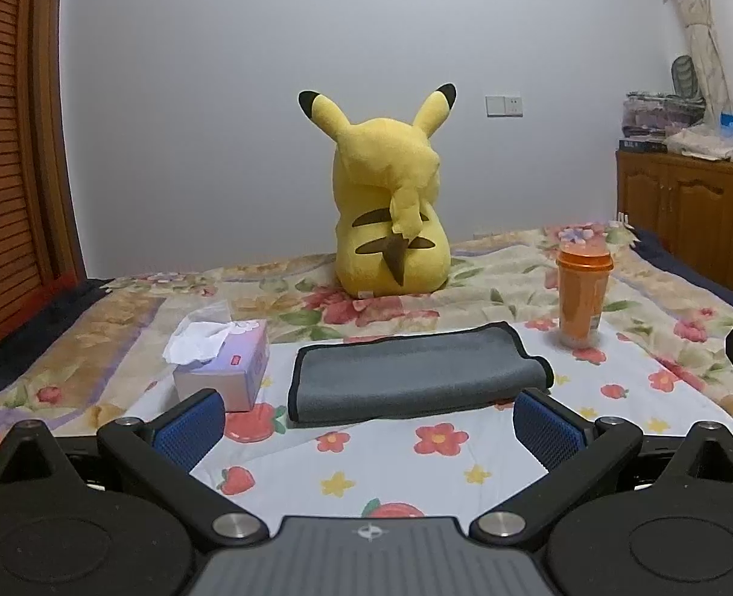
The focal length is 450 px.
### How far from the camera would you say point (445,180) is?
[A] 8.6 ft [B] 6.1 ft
[B]

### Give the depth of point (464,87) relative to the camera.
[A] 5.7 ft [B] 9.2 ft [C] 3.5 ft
[A]

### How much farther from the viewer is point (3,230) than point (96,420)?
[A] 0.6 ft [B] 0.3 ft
[A]

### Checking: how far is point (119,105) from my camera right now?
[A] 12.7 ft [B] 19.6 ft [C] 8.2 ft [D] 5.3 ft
[D]

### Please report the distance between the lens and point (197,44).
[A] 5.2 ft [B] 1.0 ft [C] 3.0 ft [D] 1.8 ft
[A]

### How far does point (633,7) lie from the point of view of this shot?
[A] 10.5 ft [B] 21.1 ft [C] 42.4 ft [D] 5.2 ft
[D]

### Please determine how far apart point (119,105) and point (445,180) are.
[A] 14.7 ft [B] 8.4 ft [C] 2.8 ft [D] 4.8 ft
[D]

